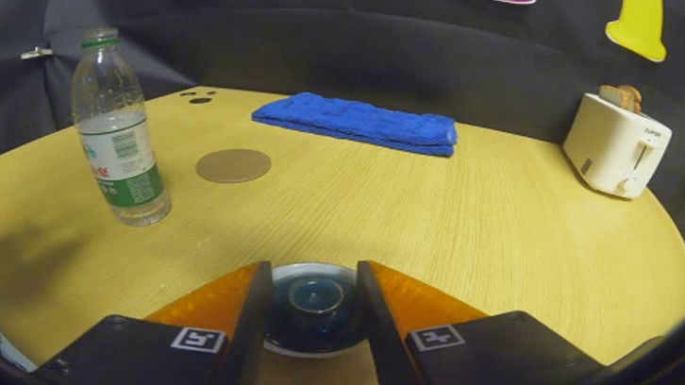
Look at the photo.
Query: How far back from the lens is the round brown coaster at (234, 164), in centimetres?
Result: 38.3 centimetres
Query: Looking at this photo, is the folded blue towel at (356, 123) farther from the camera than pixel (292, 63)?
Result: no
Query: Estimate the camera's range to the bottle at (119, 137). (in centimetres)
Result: 19.5 centimetres
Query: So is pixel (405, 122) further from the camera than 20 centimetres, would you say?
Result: yes
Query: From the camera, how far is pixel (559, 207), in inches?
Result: 12.7 inches
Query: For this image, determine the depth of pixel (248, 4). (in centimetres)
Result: 49.7 centimetres
